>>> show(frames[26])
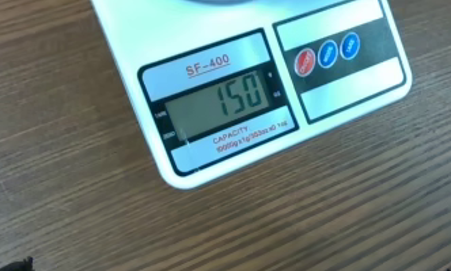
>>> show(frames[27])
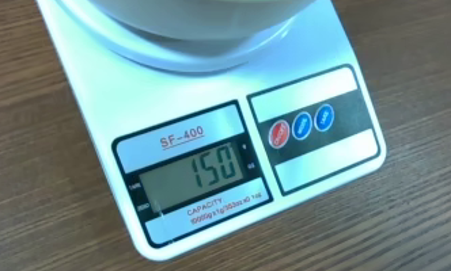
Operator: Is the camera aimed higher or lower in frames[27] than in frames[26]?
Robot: higher
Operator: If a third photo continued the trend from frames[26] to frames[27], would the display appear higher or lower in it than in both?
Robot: lower
